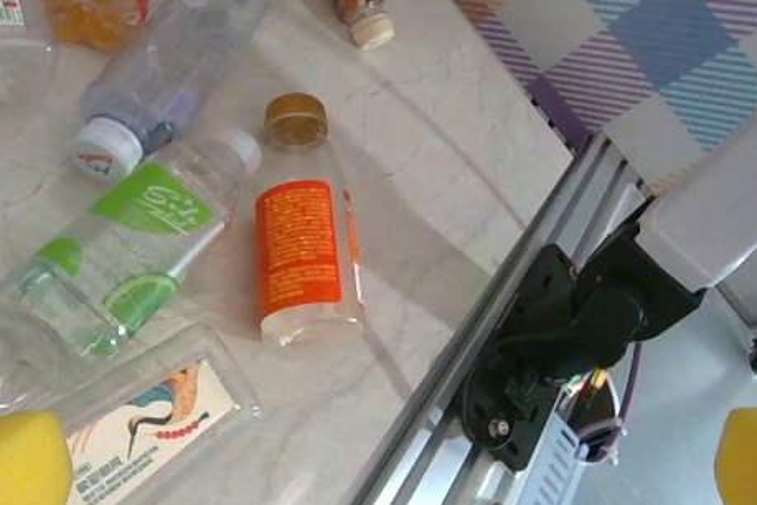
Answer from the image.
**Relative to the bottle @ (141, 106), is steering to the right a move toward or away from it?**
Away from

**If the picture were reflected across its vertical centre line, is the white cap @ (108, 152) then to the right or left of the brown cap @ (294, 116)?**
Right

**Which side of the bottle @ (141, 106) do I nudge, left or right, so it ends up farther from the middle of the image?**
Right

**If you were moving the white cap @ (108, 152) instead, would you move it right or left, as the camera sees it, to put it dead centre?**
Right

